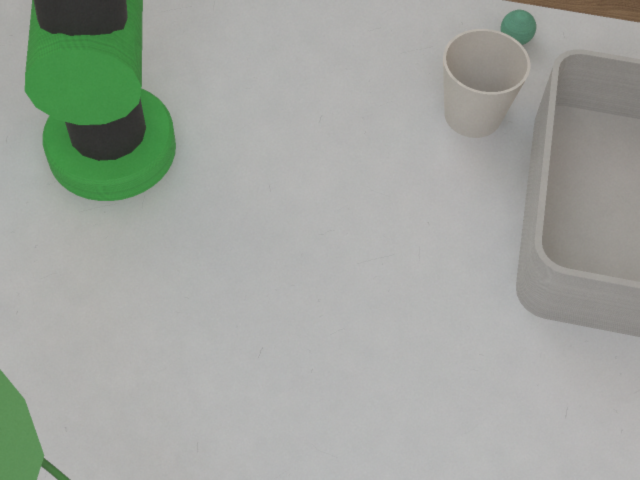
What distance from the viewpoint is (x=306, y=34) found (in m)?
1.12

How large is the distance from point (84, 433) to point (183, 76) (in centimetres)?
41.8

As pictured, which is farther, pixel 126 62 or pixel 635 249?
pixel 635 249

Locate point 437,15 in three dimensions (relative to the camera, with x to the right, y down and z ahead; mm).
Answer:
(137, -262, 1140)

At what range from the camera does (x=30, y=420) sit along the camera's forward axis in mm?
459

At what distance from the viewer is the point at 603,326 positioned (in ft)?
3.02

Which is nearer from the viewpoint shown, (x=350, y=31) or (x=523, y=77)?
(x=523, y=77)

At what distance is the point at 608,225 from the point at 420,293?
0.21 meters

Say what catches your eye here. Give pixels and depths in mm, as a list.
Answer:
- ball (519,26): 1086 mm

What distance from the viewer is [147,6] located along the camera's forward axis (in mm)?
1134

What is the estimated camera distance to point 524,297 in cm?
92.8

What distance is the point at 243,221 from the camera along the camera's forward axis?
0.98 metres

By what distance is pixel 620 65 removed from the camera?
39.44 inches

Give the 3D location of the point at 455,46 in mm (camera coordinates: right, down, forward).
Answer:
(140, -200, 1011)

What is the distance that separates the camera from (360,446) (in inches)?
33.84

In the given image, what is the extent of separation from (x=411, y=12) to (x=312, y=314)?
1.361ft

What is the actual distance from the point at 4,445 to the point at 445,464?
484 mm

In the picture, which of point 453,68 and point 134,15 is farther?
point 453,68
